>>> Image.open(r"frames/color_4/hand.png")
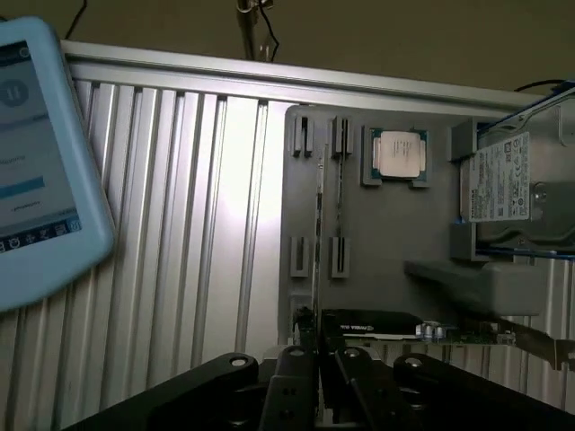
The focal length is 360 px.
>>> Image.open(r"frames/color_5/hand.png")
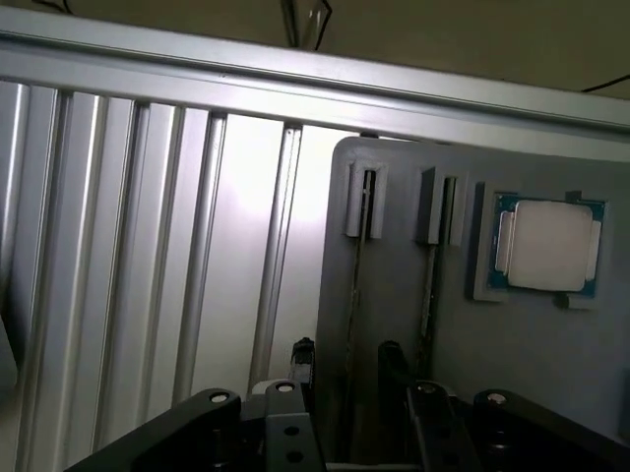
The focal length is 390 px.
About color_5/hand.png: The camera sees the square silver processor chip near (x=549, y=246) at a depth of 7.1 inches.
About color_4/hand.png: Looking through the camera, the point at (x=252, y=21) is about 21.4 inches away.
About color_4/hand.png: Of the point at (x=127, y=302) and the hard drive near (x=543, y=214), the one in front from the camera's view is the hard drive near (x=543, y=214).
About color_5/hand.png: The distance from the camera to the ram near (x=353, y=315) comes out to 7.6 inches.
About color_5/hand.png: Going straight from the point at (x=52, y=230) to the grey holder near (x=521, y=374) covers 10.0 inches.
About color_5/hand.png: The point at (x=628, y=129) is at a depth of 7.9 inches.
